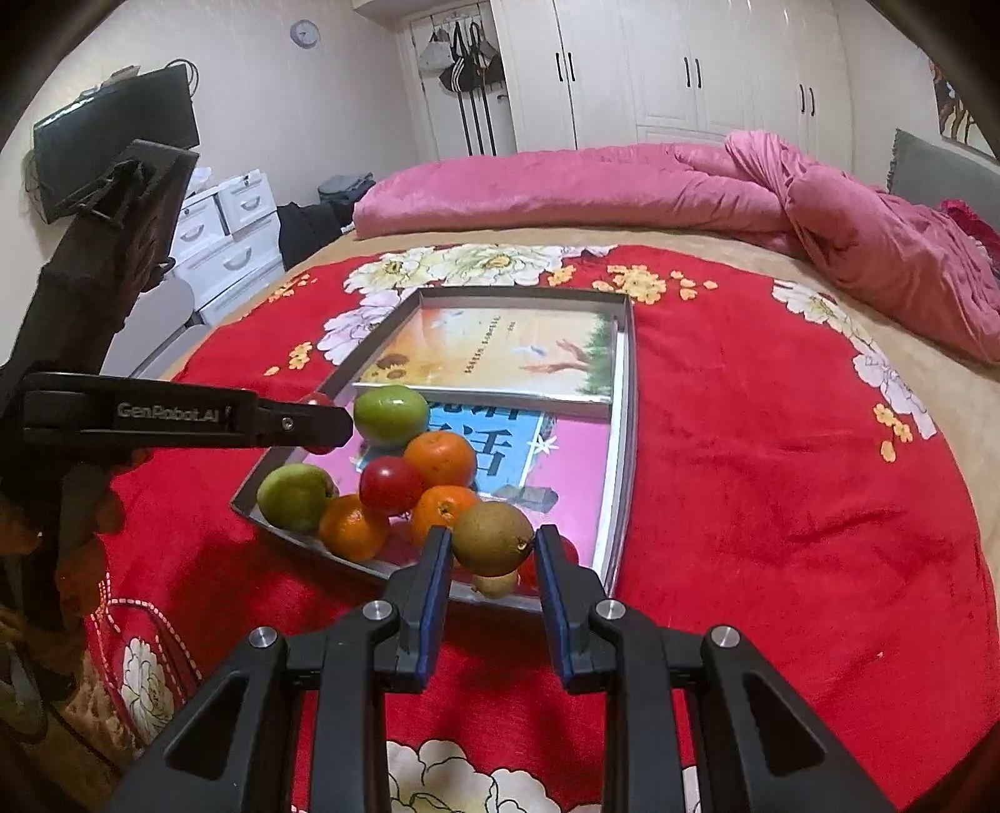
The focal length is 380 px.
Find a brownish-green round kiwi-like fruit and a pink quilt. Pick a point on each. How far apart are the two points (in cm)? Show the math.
Brownish-green round kiwi-like fruit: at (491, 537), depth ≈ 11.1 cm
Pink quilt: at (574, 184), depth ≈ 60.1 cm
Difference across the image ≈ 52.9 cm
Depth difference = 60.1 − 11.1 = 49.0 cm
Straight-line distance = √(difference across the image² + depth difference²) = √(52.9² + 49.0²) = 72.1 cm
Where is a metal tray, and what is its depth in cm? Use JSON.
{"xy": [616, 306], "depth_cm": 34.4}
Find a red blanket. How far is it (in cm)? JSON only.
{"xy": [804, 509], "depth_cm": 17.6}
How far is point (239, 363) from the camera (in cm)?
38.5
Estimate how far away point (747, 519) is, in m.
0.182
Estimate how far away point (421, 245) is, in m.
0.642
